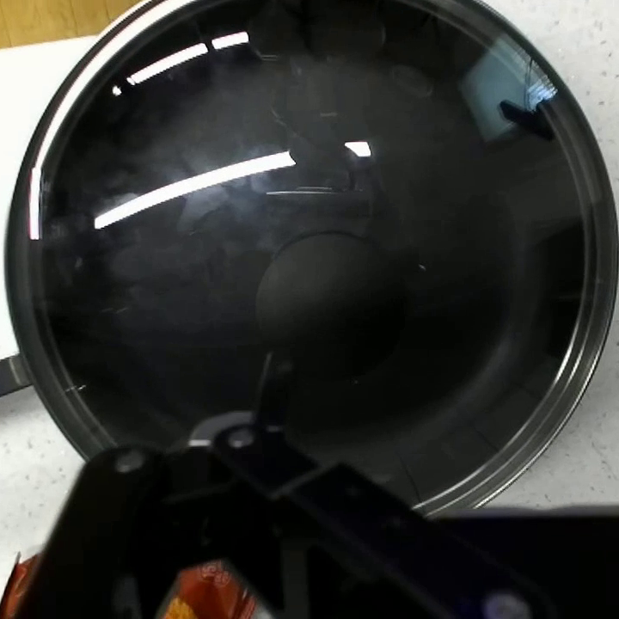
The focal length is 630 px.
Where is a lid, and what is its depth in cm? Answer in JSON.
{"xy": [419, 242], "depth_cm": 33.8}
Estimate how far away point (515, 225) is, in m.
0.337
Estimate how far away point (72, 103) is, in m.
0.270
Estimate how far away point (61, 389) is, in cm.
29.1
